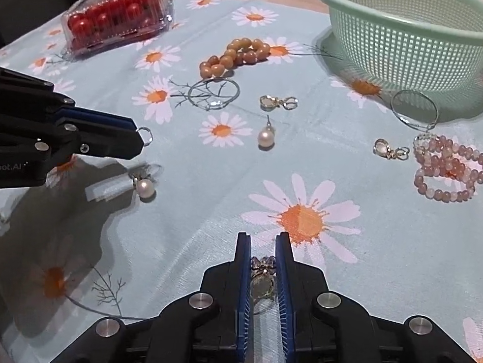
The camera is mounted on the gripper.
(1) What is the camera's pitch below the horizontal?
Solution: 50 degrees.
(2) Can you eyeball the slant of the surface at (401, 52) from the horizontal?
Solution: 66 degrees.
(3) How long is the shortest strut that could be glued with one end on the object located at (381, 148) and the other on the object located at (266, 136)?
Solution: 0.072 m.
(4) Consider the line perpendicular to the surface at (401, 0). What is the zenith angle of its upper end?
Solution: 81 degrees.
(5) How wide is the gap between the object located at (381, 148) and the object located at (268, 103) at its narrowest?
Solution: 0.071 m.
